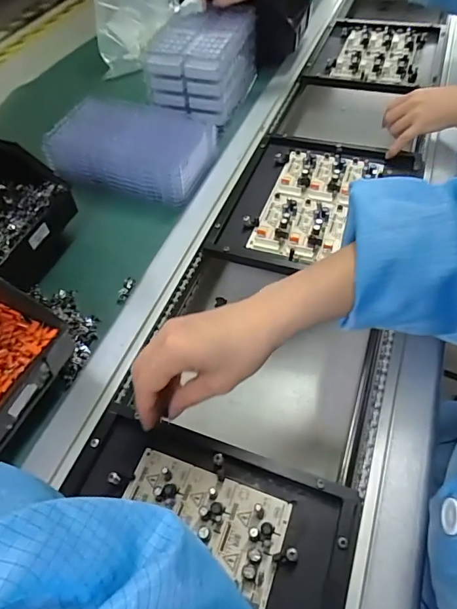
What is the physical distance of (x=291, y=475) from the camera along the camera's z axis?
33.9cm

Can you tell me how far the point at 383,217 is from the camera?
1.074 feet

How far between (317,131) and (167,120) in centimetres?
50.2

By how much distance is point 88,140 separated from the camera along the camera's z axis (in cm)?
54.6

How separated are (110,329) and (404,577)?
34.0 centimetres

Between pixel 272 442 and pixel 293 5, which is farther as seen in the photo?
pixel 293 5

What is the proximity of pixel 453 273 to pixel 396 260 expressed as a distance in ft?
0.13

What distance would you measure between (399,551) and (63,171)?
57.6 centimetres

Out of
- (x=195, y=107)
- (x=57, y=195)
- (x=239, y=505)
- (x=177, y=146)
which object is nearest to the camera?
(x=239, y=505)

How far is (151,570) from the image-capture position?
175mm

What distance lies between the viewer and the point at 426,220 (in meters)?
0.31

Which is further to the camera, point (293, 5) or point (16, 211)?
point (293, 5)

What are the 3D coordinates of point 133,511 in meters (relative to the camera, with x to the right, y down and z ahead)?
(-0.045, 0.098, 0.194)

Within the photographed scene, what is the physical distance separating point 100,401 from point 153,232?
0.24 metres

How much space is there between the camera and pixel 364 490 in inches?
13.36

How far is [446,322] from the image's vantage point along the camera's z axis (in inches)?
13.61

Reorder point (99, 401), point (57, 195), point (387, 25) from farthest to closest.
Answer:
point (387, 25) > point (57, 195) > point (99, 401)

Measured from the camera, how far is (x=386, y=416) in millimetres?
366

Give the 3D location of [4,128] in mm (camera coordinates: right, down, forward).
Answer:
(-392, -309, 718)

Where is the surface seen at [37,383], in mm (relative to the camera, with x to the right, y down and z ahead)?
(-170, 70, 365)

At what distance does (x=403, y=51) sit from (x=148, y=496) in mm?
830

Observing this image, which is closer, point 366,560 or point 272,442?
point 366,560

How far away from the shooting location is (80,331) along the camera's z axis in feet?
1.44
